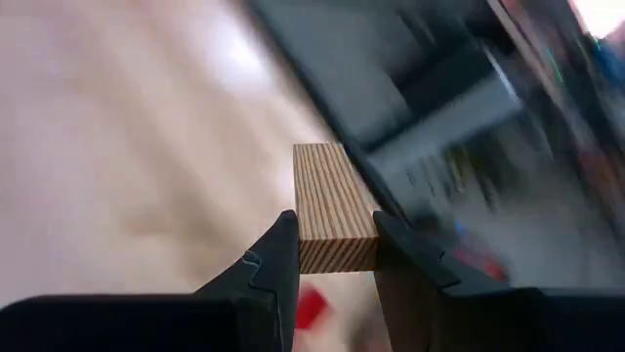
hey which is further back, the pale wooden block at (x=335, y=208) or the spot at (x=73, y=163)
Looks like the spot at (x=73, y=163).

What depth does the camera see the spot at (x=118, y=192) at?
Roughly 26.7cm.

Is the spot at (x=212, y=284) less than 4cm out from the lens? Reply YES or NO.
NO.

How far from the camera would you say the spot at (x=44, y=134) is?
Close to 25.3cm.

Checking: how far is the spot at (x=136, y=253) from my camera right now?
That's 25.5cm.

What's the range from the camera to the spot at (x=223, y=187)?
I'd estimate 32.7cm.

What distance separates the spot at (x=118, y=192) from the pale wooden block at (x=335, y=208)?
Somewhere around 23.3cm.

Roughly how far is the spot at (x=44, y=134) from the spot at (x=73, y=163) in the actual scene?
Somewhere around 3.2cm.

